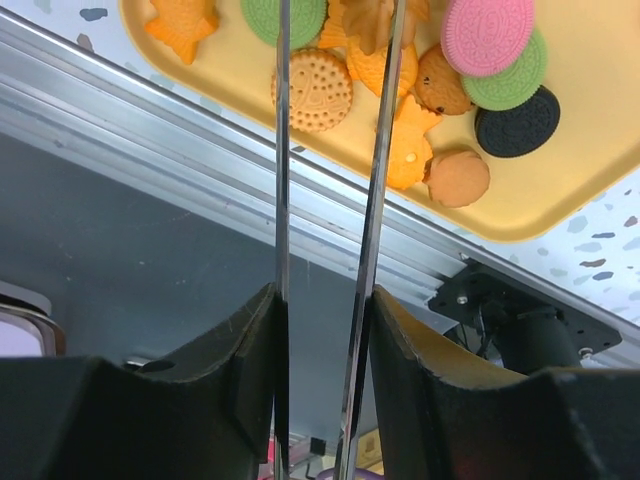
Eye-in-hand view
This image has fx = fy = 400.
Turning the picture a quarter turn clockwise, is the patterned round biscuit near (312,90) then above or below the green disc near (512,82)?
Above.
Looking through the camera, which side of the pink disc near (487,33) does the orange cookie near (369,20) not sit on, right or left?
Right.
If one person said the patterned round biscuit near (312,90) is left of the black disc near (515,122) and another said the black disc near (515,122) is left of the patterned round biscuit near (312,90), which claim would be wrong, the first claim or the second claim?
The second claim.
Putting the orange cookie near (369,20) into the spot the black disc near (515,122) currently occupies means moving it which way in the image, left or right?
Right.
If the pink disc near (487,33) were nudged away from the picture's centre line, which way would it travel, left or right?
Right.
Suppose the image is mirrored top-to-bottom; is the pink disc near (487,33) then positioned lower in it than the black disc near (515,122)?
Yes.
